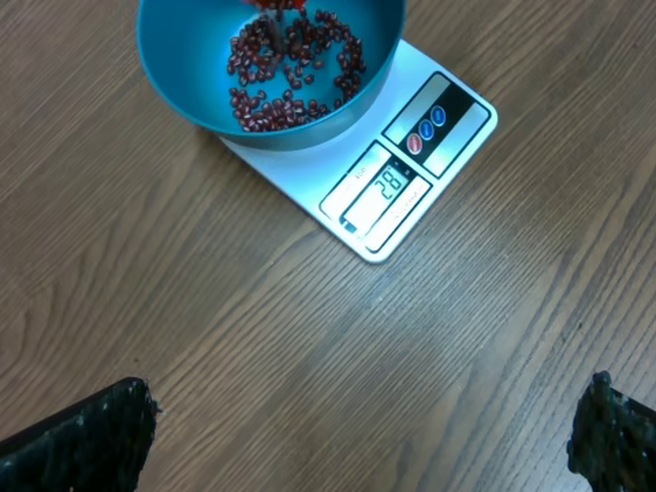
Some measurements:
Along where the gripper points, the separation between its tips and the blue bowl seen at (178,62) is 25.2 cm.
Compared with the fingertips, the white scale seen at (402,151) sits off to the side by 2.4 cm to the right.
The in-plane displacement between the gripper axis and the blue bowl seen at (178,62) amounts to 13.0 cm to the left and 5.3 cm up.
The white scale seen at (402,151) has a depth from the camera of 33.1 cm.
